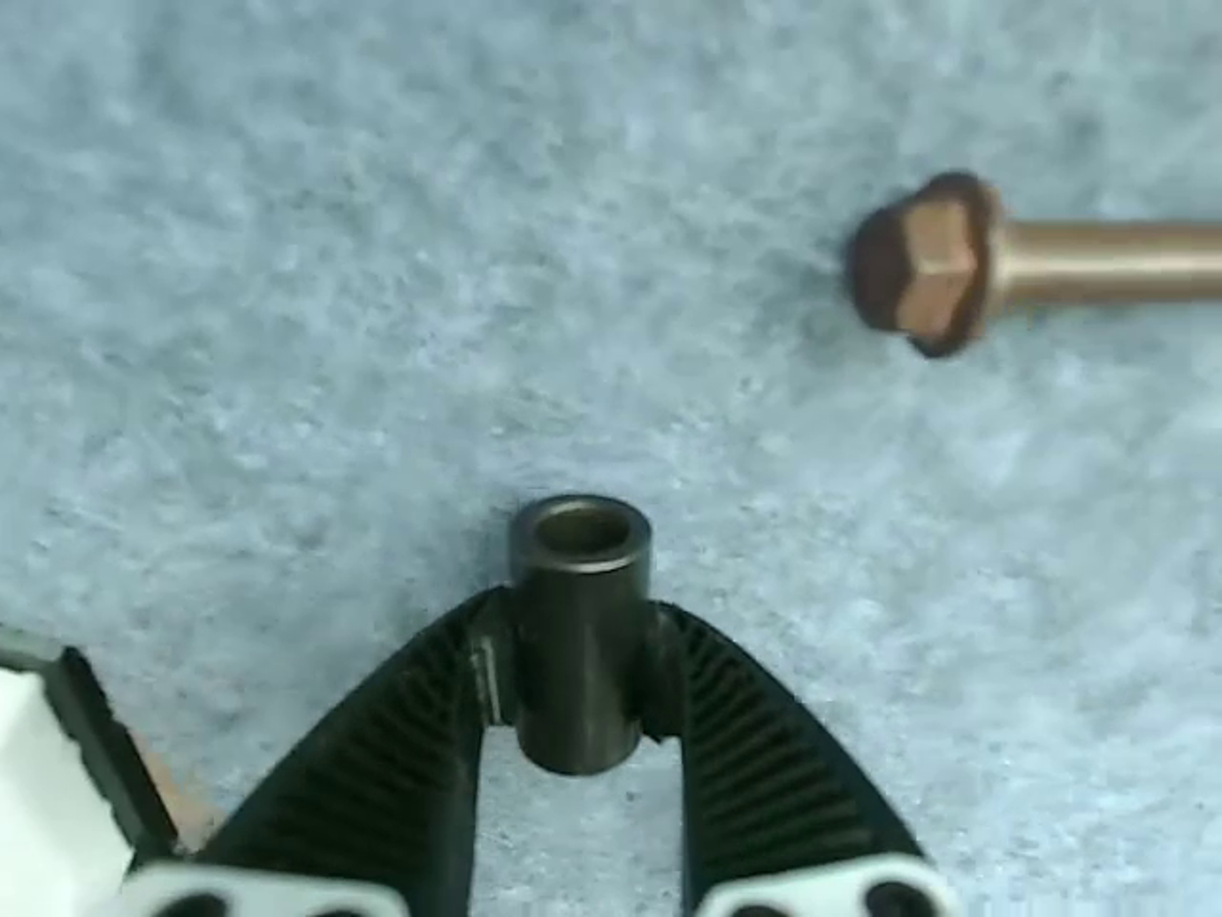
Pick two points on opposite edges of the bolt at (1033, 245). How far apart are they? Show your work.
True span ≈ 3.5 cm
Opposite edges: (850, 284), (1153, 221)
Span in the image = √((1153 - 850)² + (284 - 221)²) = 309 px
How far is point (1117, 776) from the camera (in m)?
0.175
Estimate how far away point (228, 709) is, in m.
0.136
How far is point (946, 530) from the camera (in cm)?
13.0
